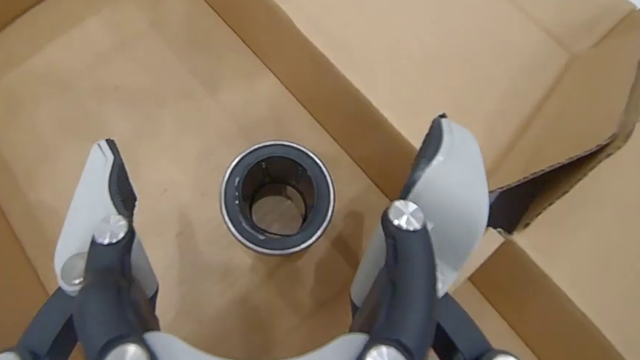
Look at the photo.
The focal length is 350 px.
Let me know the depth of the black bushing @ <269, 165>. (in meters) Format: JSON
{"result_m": 0.17}
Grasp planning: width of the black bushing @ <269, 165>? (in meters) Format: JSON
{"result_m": 0.05}
